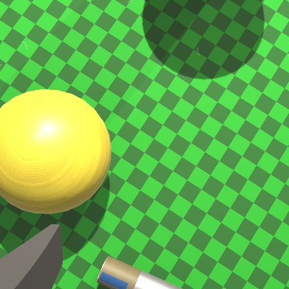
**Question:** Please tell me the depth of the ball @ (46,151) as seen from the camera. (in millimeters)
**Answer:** 177 millimeters.

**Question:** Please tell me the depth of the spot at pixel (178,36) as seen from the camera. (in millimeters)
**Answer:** 243 millimeters.

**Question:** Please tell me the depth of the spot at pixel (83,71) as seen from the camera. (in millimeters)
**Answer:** 242 millimeters.

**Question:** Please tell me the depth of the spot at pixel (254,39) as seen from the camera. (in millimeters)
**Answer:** 242 millimeters.

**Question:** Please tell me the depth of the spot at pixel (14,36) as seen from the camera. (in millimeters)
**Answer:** 246 millimeters.

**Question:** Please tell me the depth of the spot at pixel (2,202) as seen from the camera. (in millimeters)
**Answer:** 233 millimeters.

